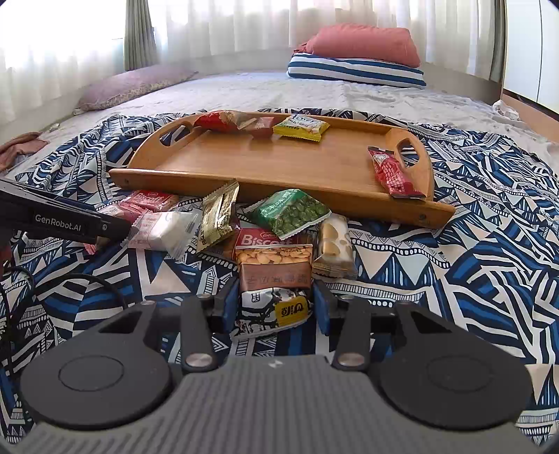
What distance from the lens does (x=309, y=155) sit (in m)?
0.327

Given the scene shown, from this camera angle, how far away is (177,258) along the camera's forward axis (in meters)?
0.190

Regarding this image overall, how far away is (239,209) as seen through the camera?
0.784 ft

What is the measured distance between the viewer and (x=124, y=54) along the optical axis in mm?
1189

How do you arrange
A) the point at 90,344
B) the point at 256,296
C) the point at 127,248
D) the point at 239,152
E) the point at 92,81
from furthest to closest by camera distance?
the point at 92,81 > the point at 239,152 > the point at 127,248 > the point at 256,296 > the point at 90,344

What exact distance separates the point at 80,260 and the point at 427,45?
5.666 ft

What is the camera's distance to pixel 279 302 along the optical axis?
125 mm

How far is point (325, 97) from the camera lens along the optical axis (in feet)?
2.263

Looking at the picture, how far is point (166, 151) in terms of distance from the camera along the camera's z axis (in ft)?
1.111

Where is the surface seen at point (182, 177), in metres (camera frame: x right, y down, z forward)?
(-0.094, -0.046, 0.250)

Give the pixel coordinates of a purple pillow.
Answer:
(136,85)

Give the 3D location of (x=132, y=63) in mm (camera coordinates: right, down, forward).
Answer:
(-915, -1013, 1249)

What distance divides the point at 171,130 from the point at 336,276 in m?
0.331

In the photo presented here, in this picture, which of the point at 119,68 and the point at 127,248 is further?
the point at 119,68

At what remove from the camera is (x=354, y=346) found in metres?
0.061

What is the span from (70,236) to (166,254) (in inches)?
3.29

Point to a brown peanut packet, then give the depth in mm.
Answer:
(274,279), 143 mm

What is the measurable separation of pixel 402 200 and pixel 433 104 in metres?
0.754

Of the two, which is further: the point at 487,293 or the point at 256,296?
the point at 487,293

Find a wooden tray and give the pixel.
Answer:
(279, 164)
